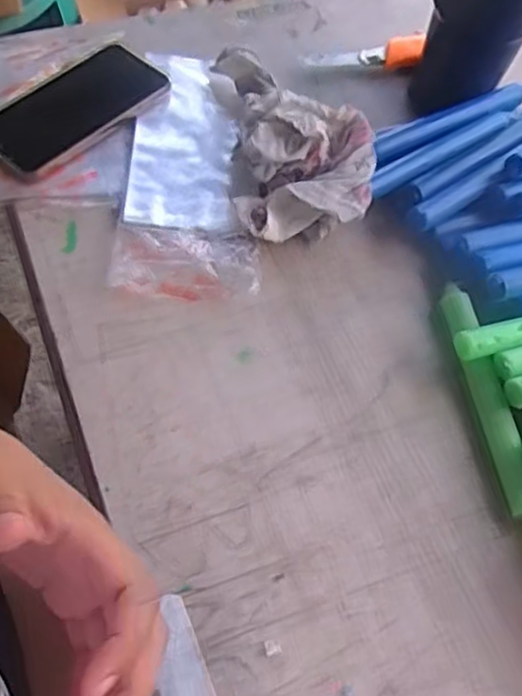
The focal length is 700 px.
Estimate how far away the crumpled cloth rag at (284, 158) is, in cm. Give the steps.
Edges: (255, 56), (256, 241)
Physical size ~ 14.5 cm
Size in the image = sqrt((256 - 255)**2 + (241 - 56)**2) = 185 px
Distance = focal length * physical size / size in the image = 700 * 14.5 / 185 = 54.9 cm
